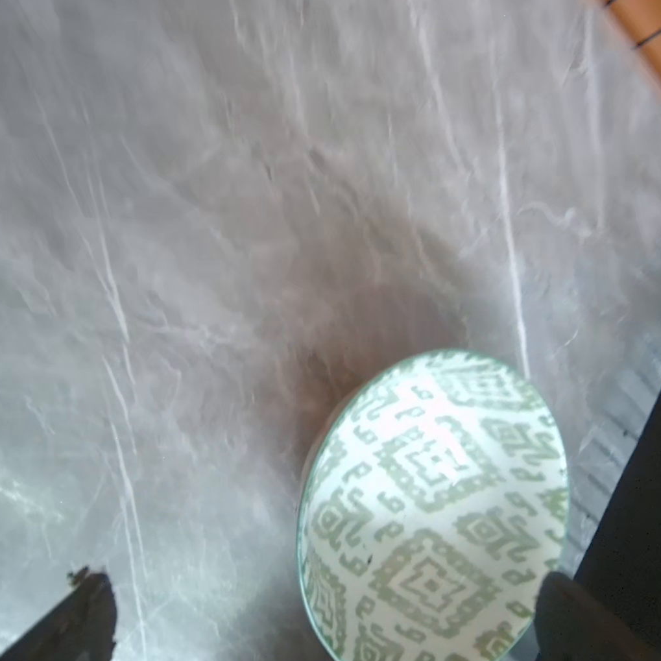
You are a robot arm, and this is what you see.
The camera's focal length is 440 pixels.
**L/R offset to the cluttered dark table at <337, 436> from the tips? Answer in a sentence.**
No cluttered dark table in view, so I can't say.

**Locate the pale green bowl with one point.**
<429, 520>

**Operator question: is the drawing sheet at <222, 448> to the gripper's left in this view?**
I don't see any drawing sheet in this image.

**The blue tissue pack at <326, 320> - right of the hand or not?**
I can't tell, because I don't see any blue tissue pack.

